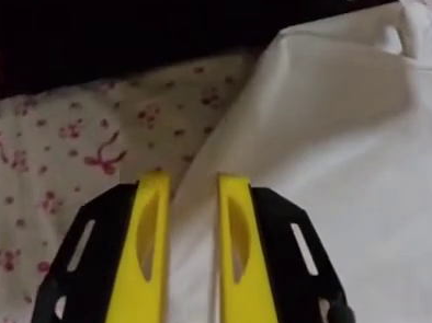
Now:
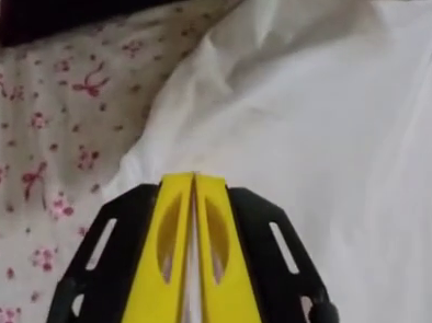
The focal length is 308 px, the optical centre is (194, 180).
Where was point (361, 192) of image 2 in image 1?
[375, 286]
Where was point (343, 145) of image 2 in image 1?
[363, 239]
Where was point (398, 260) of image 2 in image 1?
out of view
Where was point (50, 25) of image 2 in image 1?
[54, 80]
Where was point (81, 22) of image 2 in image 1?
[89, 78]
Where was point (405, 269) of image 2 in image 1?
out of view
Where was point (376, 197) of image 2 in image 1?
[388, 290]
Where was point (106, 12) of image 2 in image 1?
[118, 68]
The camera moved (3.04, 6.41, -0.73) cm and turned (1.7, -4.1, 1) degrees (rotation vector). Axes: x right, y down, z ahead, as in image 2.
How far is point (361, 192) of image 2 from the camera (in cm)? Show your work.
Match in image 1: (375, 286)
Lens distortion: too large to triangulate
Depth by eye ≈ 16.8 cm
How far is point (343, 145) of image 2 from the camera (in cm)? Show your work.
Match in image 1: (363, 239)
Lens distortion: too large to triangulate
Depth by eye ≈ 18.0 cm
